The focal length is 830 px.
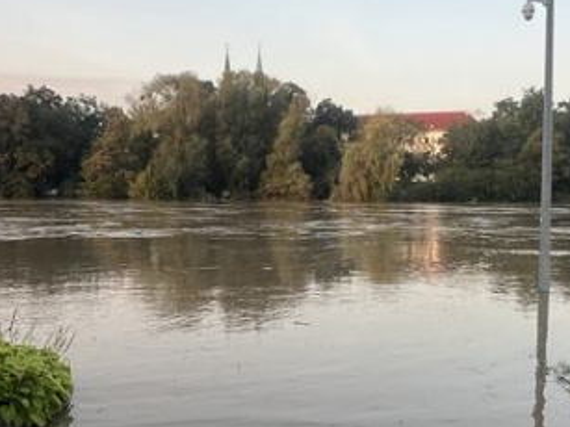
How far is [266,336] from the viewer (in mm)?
11576

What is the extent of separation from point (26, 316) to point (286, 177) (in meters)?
64.0

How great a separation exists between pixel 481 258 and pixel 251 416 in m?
17.2

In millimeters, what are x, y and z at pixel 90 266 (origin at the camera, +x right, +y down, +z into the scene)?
(-4820, 1332, 20804)

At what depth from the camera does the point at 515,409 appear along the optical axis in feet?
25.6

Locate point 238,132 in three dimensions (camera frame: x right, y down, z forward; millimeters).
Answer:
(-4273, -7567, 78701)

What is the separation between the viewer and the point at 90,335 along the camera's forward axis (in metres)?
11.6

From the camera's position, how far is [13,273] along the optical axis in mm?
19153

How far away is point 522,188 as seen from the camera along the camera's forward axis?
259ft

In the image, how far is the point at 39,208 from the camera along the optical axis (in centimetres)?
5802

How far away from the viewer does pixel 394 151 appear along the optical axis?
7521 cm

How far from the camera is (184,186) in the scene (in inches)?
3009

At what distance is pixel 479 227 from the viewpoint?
40.3m

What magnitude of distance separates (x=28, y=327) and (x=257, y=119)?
223ft

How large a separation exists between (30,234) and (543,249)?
2325cm

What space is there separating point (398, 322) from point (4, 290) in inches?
316

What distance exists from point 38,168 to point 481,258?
63.9m

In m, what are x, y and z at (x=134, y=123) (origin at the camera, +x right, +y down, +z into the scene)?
(-14.23, -8.53, 80.03)

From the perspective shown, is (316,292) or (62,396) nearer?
(62,396)
